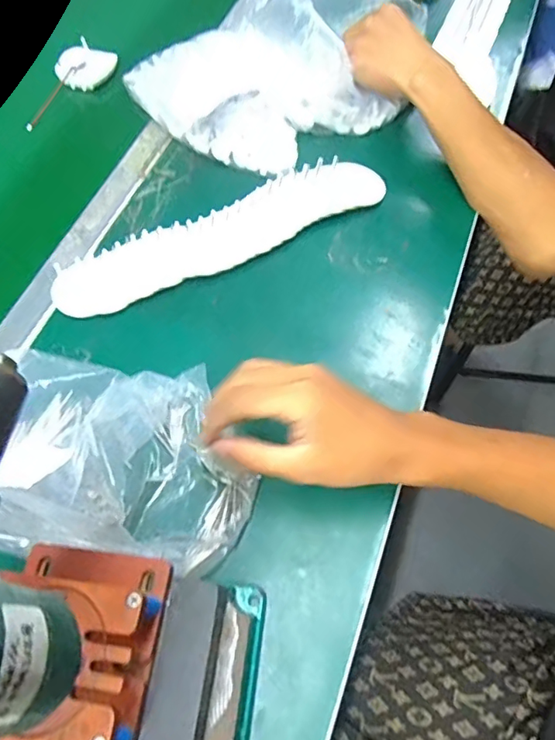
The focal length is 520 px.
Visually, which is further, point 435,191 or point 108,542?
point 435,191

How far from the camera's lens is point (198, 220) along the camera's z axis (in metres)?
0.479

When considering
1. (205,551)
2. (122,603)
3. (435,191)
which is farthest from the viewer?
(435,191)

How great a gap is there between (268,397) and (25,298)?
313 millimetres

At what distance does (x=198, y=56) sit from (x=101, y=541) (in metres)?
0.536

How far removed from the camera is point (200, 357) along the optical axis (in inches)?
17.84

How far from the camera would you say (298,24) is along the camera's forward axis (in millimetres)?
539

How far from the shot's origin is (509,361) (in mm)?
1169

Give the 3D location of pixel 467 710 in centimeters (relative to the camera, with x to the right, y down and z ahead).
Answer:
(15.5, 27.8, 42.8)

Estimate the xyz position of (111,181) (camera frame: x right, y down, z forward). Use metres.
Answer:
(-0.180, -0.204, 0.567)

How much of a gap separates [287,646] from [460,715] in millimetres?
198

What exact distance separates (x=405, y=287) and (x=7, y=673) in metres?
0.407

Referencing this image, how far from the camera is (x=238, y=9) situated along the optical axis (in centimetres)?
80.0

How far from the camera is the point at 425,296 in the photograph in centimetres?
46.3

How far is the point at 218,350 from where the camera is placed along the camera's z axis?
454 mm

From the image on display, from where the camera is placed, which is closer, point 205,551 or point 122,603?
point 122,603

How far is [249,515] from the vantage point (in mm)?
376

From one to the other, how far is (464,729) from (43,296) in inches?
20.60

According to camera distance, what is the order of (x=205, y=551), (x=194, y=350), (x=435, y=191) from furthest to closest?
(x=435, y=191) > (x=194, y=350) > (x=205, y=551)

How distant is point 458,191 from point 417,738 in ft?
1.608

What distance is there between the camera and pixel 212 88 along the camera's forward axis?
57.1cm

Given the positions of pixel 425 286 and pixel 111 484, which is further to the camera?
pixel 425 286

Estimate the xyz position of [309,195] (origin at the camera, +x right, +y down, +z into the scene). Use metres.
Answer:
(0.031, -0.169, 0.505)
